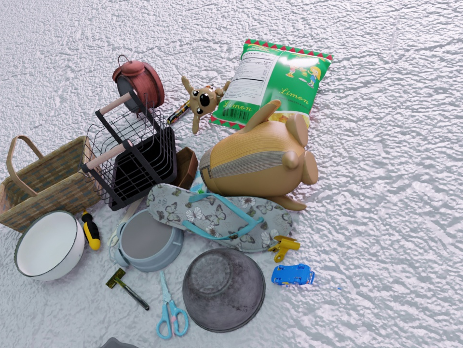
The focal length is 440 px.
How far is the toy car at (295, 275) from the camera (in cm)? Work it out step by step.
Edges: (272, 274), (314, 274)
Physical size ≈ 6.8 cm
Size in the image = 314 - 272 = 42 px
Depth = focal length * physical size / size in the image = 440 * 6.8 / 42 = 71.2 cm
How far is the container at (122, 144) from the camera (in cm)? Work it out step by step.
Edges: (95, 112), (147, 194)
Physical size ≈ 20.7 cm
Size in the image = sqrt((147 - 95)^2 + (194 - 112)^2) = 97 px
Depth = focal length * physical size / size in the image = 440 * 20.7 / 97 = 93.9 cm
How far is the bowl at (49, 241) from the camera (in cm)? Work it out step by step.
Edges: (16, 246), (84, 246)
Physical size ≈ 14.3 cm
Size in the image = 84 - 16 = 68 px
Depth = focal length * physical size / size in the image = 440 * 14.3 / 68 = 92.5 cm
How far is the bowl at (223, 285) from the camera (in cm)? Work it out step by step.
Edges: (223, 247), (223, 332)
Physical size ≈ 14.0 cm
Size in the image = 332 - 247 = 85 px
Depth = focal length * physical size / size in the image = 440 * 14.0 / 85 = 72.5 cm
